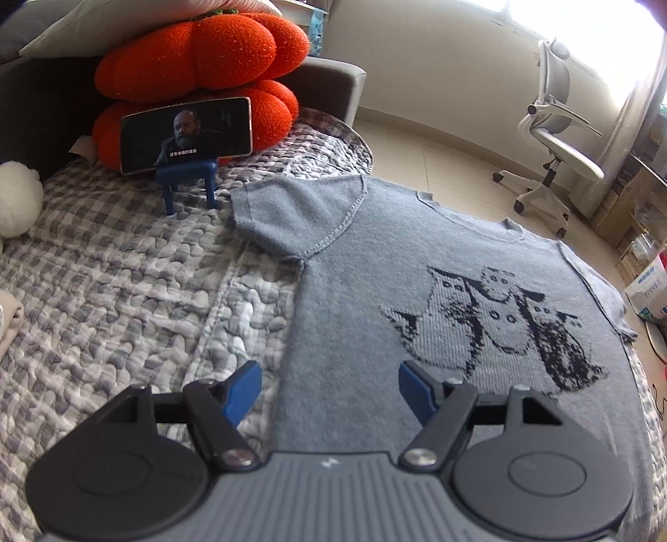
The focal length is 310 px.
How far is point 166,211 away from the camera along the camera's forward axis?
33.6 cm

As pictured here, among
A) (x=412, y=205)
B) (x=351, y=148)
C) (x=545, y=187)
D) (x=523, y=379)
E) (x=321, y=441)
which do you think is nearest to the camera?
(x=321, y=441)

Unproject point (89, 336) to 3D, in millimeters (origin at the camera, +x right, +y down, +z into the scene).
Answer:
(-219, 39, 224)

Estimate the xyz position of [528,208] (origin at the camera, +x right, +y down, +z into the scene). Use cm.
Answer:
(117.2, -50.0, 150.6)

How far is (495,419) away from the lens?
0.263 feet

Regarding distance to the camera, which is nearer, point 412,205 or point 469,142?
point 412,205

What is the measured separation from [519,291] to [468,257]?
0.252ft

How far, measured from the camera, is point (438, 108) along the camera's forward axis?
1774 millimetres

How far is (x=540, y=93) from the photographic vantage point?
1115 millimetres

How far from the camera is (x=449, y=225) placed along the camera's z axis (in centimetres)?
39.3

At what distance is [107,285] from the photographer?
10.31 inches

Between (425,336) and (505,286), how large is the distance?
153 mm

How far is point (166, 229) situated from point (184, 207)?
0.042 m

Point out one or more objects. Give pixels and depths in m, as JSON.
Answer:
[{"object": "checked quilt", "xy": [125, 284], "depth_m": 0.266}, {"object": "grey knitted short-sleeved sweater", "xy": [354, 300], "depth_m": 0.268}, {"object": "blue stand", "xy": [188, 179], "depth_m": 0.318}, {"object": "phone", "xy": [186, 134], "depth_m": 0.308}]

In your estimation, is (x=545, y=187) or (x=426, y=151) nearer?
(x=545, y=187)

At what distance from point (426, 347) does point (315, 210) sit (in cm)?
19.1

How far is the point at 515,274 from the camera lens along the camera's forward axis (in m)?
0.349

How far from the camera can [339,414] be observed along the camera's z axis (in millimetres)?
200
